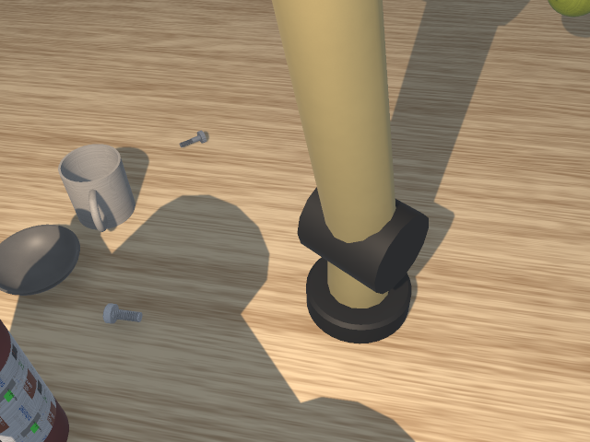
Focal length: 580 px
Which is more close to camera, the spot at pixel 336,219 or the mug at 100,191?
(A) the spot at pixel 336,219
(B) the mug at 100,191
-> A
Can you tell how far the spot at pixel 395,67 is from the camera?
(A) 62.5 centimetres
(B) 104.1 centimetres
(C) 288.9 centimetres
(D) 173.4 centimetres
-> B
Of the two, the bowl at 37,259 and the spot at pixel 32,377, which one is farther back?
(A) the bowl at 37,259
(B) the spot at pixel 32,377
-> A
